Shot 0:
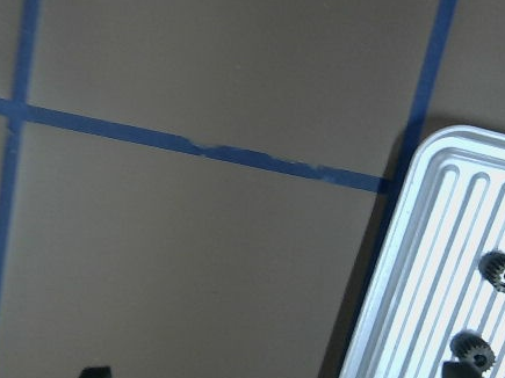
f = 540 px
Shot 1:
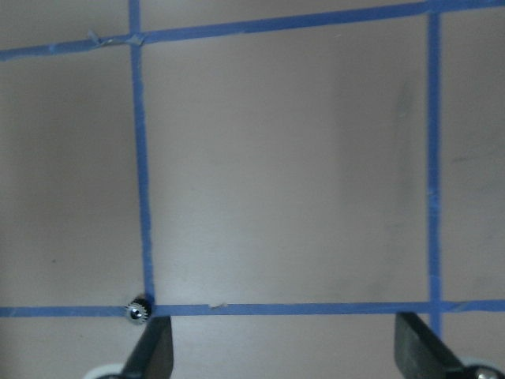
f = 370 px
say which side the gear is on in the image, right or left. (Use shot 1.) Left.
